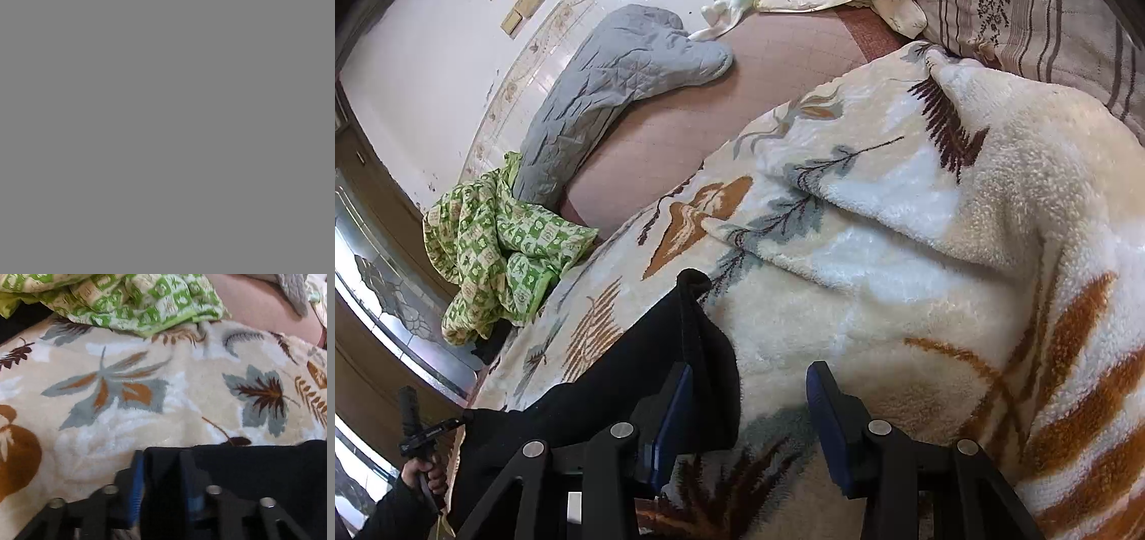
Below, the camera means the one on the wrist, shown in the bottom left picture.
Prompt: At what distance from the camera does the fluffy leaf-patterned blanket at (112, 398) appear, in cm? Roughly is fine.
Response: The camera is 18 centimetres from the fluffy leaf-patterned blanket at (112, 398).

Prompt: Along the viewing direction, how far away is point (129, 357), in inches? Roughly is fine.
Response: Looks like 10 inches.

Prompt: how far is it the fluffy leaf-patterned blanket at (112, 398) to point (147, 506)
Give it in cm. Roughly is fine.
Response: About 11 centimetres apart.

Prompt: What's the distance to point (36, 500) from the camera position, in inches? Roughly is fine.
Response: Its depth is about 4 inches.

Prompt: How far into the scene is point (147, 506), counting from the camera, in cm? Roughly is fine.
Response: Point (147, 506) sits about 11 centimetres away.

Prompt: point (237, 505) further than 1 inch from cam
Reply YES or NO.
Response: YES

